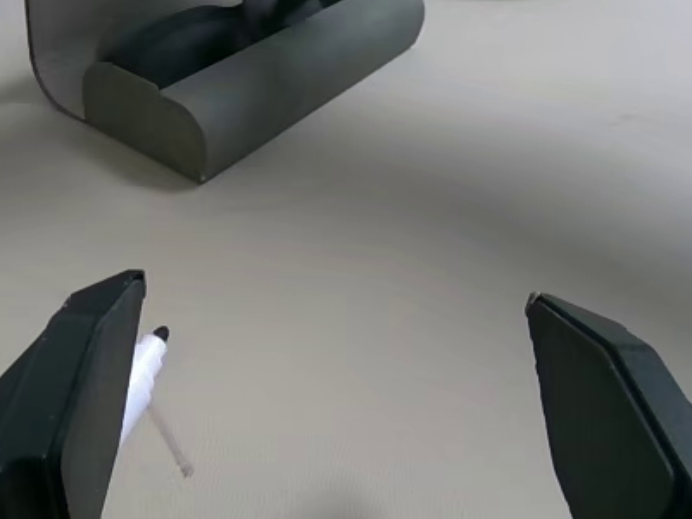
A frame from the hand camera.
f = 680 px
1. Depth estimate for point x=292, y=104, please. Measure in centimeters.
about 25.2 centimeters
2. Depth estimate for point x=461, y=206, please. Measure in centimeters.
about 24.3 centimeters
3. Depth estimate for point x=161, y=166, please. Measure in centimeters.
about 23.4 centimeters
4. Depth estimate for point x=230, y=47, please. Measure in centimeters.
about 25.3 centimeters
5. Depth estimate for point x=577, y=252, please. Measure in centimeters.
about 23.3 centimeters
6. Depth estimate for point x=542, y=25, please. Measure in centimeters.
about 36.4 centimeters
